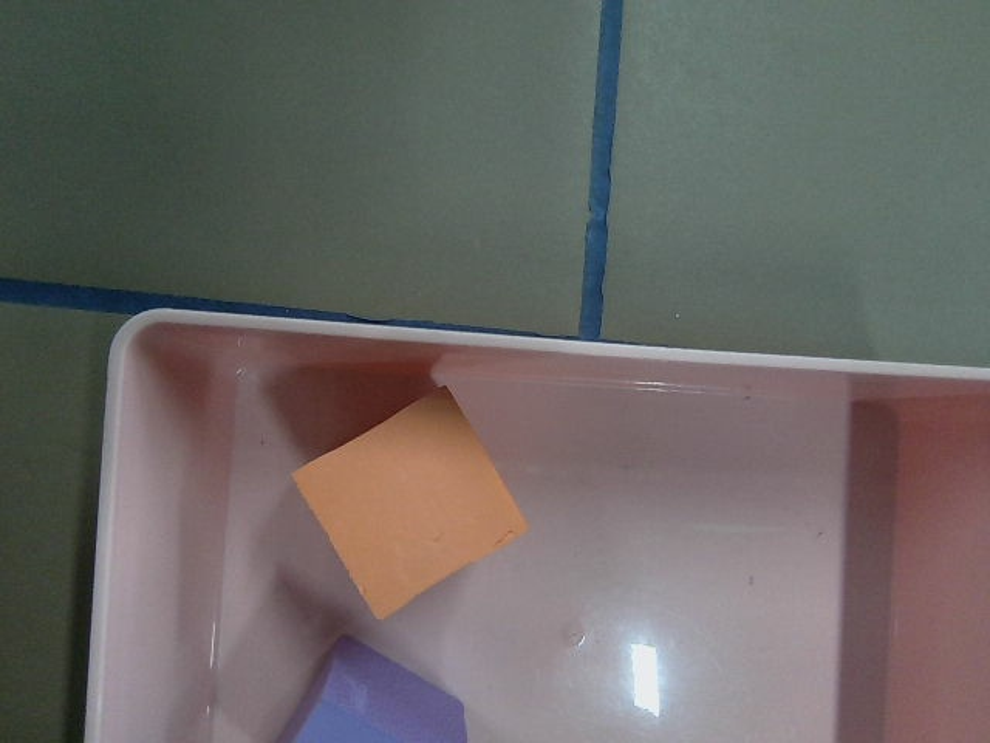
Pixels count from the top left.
Is the orange block at (410, 499) small enough across to fit between gripper fingers set to 5.6 in? Answer yes or no.
yes
Given the location of the purple block at (365, 700), what camera-frame translation (left/right, up/down, forward/back) would bring the orange block at (410, 499) to it? In inches, please.
left 0.7, down 3.0 and forward 0.4
